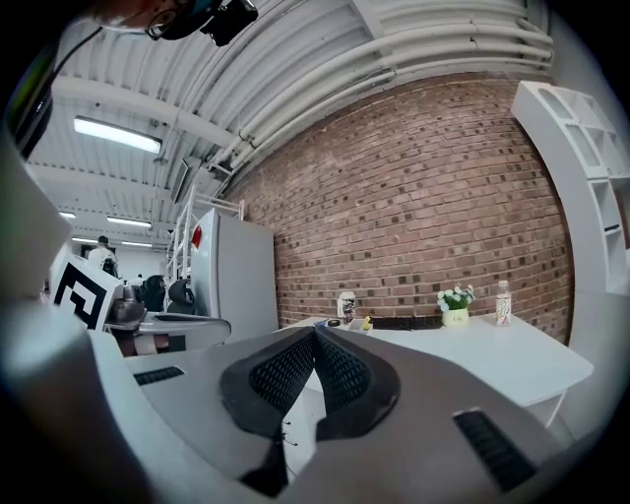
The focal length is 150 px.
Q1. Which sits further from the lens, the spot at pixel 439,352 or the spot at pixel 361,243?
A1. For the spot at pixel 361,243 versus the spot at pixel 439,352, the deeper object is the spot at pixel 361,243.

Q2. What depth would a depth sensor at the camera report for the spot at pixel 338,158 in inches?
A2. The estimated depth of the spot at pixel 338,158 from the camera is 40.3 inches.

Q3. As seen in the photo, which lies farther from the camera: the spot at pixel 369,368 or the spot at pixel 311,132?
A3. Of the pair the spot at pixel 369,368 and the spot at pixel 311,132, the one farther out is the spot at pixel 311,132.

